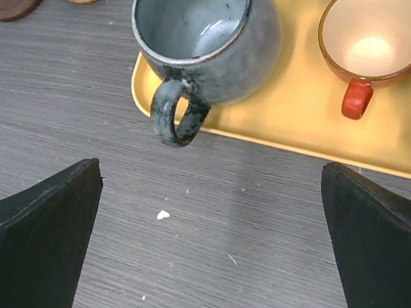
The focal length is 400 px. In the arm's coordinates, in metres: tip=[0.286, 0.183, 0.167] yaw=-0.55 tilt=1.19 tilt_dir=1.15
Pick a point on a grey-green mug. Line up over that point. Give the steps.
Grey-green mug: pixel (205, 26)
Where the gripper would land: (280, 204)
Error right in the image: about -0.051 m
Error up in the image: about 0.140 m
Image right, in the arm's axes = (cos(yaw), sin(yaw)) = (cos(-0.55), sin(-0.55)) = (0.853, -0.523)
Image up, in the arm's axes = (-sin(yaw), cos(yaw)) = (0.523, 0.853)
Move = error right * image right + error up * image up = -0.051 * (0.853, -0.523) + 0.140 * (0.523, 0.853) = (0.030, 0.146) m
Goal = tip + move = (0.286, 0.183) + (0.030, 0.146) = (0.316, 0.329) m
Distance to move = sqrt(0.030^2 + 0.146^2) = 0.149 m
Lined up already (within 0.02 m)? 0.149 >= 0.02, so no
